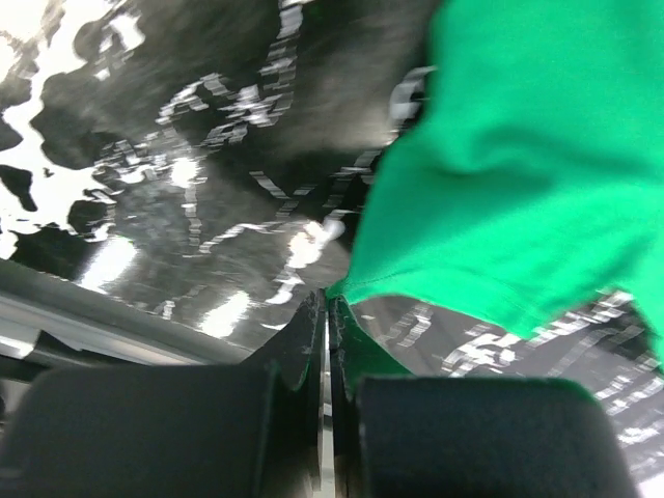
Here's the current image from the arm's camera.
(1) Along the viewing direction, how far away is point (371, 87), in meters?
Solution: 0.132
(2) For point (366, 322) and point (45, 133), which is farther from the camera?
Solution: point (366, 322)
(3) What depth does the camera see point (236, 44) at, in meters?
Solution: 0.116
